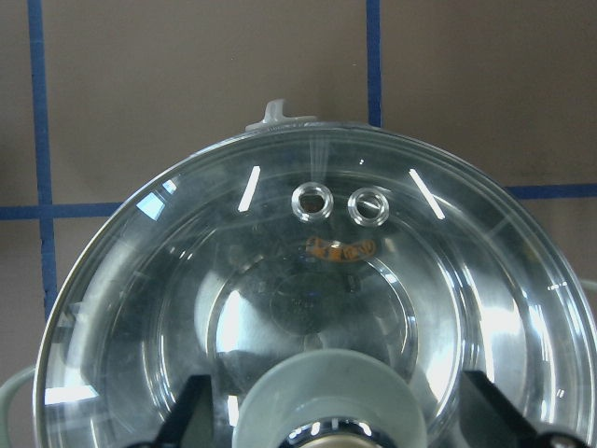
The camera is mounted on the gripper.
Input: Estimate the distance from the camera to point (430, 97).
Output: 31.1 cm
Input: Estimate, in the real 3D scene, the distance from point (78, 33) to point (539, 268).
Output: 32.5 cm
Input: From point (20, 323), how far is point (436, 162)?
Output: 31.0 cm
Input: Between point (332, 309) and point (430, 97), what's the distance?
Output: 16.8 cm
Input: Which one is less deep in the scene, point (20, 323) or point (436, 162)?
Output: Point (436, 162)
Input: I'd like the distance from the camera to point (107, 267).
Output: 18.1 cm
Input: Need the closer of point (539, 268) and point (332, 309) to the camera.
Output: Point (539, 268)
